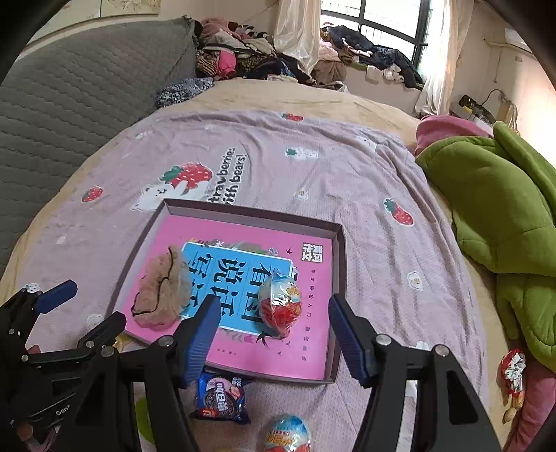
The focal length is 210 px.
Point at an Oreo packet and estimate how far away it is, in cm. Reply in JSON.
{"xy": [222, 400], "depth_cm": 17.7}
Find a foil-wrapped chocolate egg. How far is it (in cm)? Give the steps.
Position in the image: (281, 303)
Endpoints: (259, 305), (300, 304)
Apparent span = sqrt((300 - 259)^2 + (305 - 304)^2) = 41 px
Physical span ≈ 4.6 cm
Depth = focal length * physical span / apparent span = 210 * 4.6 / 41 = 23.6 cm
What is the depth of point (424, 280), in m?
0.295
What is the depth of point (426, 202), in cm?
38.7
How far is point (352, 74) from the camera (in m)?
1.708
